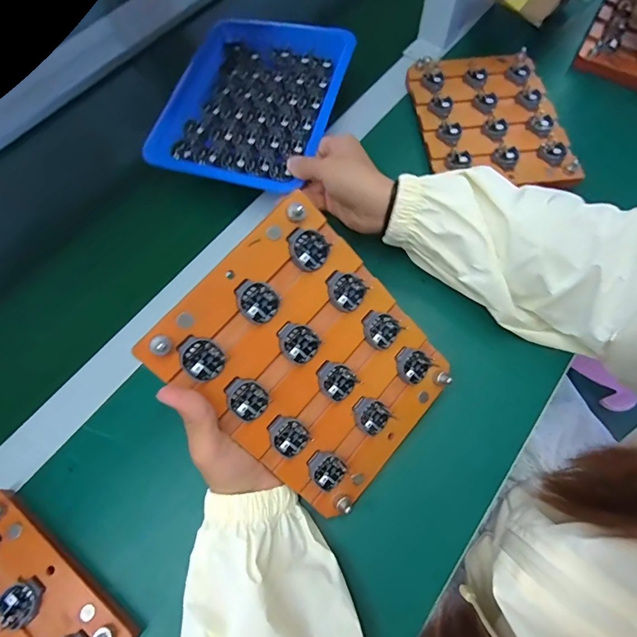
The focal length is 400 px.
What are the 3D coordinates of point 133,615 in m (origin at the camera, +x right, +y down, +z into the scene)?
(-0.133, 0.214, 0.291)

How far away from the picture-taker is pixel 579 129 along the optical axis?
20.29 inches

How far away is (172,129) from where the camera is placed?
428 millimetres

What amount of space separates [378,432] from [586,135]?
483 mm

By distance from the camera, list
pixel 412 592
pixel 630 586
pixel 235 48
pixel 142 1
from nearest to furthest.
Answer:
pixel 630 586, pixel 412 592, pixel 235 48, pixel 142 1

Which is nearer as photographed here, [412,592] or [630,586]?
[630,586]

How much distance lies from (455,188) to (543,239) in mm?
80

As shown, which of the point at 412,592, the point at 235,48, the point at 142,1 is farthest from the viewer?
the point at 142,1

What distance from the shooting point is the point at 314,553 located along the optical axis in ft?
0.91

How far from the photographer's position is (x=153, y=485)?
0.33 m

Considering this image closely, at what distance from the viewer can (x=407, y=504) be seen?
30.7 centimetres

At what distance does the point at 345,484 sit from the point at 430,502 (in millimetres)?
68

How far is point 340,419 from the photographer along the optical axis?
0.966 feet

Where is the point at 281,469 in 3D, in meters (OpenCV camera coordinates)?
(-0.026, 0.106, 0.283)

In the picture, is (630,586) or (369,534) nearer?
(630,586)

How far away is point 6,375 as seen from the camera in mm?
1791

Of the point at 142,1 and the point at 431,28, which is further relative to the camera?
the point at 142,1

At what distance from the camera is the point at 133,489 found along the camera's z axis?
32.5cm

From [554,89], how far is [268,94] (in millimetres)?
366

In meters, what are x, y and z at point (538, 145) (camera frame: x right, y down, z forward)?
(0.235, -0.185, 0.431)

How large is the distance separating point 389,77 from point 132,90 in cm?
106.7

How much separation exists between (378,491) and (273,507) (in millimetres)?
85

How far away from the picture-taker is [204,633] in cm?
22.8
